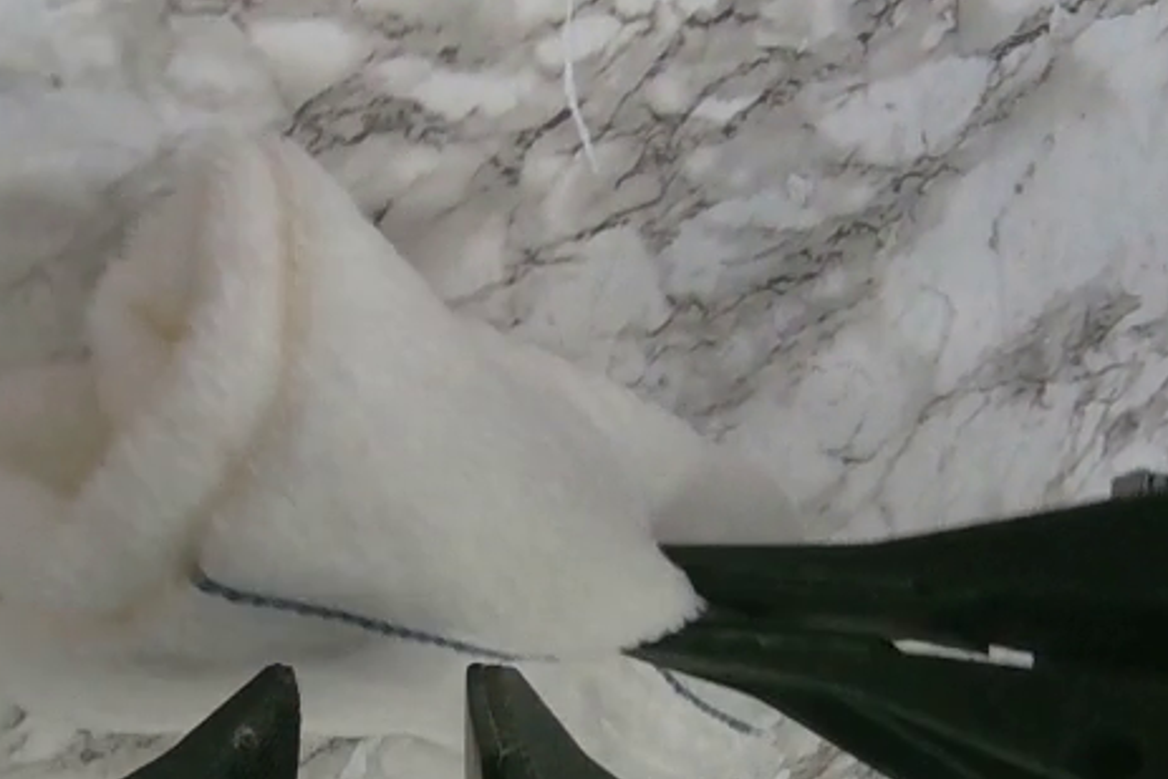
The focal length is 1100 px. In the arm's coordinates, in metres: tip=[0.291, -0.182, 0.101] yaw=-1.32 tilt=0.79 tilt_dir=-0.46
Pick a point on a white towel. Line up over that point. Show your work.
White towel: at (316, 475)
Where the gripper would land: (339, 659)
Gap right in the picture ≈ -0.006 m
Gap up in the picture ≈ 0.028 m
Picture right, in the arm's axes = (cos(yaw), sin(yaw)) = (cos(-1.32), sin(-1.32)) = (0.248, -0.969)
Picture up, in the arm's axes = (-sin(yaw), cos(yaw)) = (0.969, 0.248)
Move = gap right × picture right + gap up × picture up = -0.006 × (0.248, -0.969) + 0.028 × (0.969, 0.248) = (0.026, 0.013) m
New position = tip + move = (0.291, -0.182) + (0.026, 0.013) = (0.317, -0.169) m
Distance to move = √(0.026² + 0.013²) = 0.029 m
Already lined up (within 0.02 m)? 0.029 ≥ 0.02, so no
